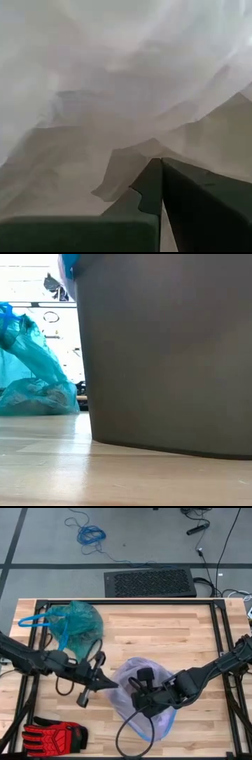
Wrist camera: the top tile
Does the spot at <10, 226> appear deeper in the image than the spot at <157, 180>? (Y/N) N
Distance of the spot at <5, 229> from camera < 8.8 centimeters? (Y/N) Y
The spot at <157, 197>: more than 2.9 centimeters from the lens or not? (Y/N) Y
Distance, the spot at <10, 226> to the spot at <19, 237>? Approximately 0.2 centimeters
